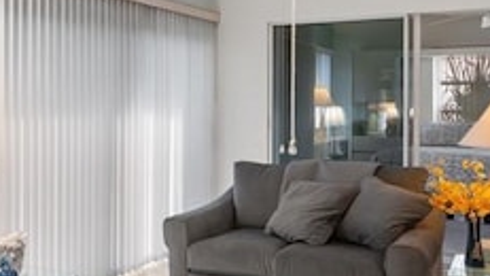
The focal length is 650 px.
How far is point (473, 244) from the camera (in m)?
3.383
